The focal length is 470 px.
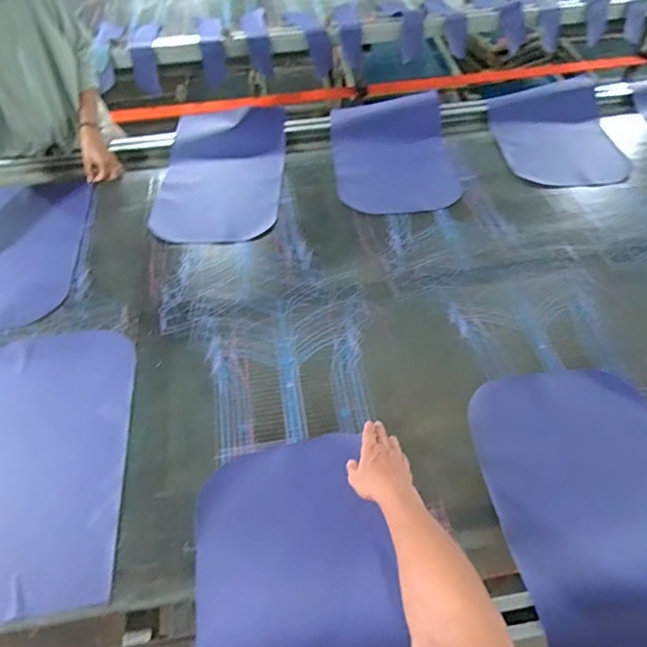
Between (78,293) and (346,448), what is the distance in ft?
2.344

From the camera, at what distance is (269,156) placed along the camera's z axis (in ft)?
4.608

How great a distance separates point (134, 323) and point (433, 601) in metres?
0.827

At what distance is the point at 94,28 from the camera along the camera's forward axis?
227.7cm

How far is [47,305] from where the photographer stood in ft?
3.482

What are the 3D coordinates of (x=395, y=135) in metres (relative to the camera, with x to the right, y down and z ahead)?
(0.222, -0.582, 1.472)

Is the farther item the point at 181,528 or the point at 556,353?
the point at 556,353

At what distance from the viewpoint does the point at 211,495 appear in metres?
0.775

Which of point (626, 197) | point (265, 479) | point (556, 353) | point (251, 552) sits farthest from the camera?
point (626, 197)

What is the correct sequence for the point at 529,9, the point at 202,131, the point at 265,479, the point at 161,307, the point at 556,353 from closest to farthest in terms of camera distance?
the point at 265,479
the point at 556,353
the point at 161,307
the point at 202,131
the point at 529,9

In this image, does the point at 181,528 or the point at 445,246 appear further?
the point at 445,246

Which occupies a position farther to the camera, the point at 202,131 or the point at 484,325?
the point at 202,131

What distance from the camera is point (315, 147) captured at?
1.455 meters

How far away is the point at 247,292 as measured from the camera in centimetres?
107.0

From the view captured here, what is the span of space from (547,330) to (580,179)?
0.599 meters

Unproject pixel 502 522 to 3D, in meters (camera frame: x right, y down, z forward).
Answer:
(0.273, 0.304, 0.725)

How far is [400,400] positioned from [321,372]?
161 millimetres

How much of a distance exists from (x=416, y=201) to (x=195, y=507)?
0.910 meters

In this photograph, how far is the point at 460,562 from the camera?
17.06 inches

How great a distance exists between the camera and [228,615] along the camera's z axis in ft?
2.094

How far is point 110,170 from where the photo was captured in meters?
1.361

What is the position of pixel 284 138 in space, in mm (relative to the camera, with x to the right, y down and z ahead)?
(-118, -557, 1431)

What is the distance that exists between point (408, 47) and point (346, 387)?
180.9 centimetres
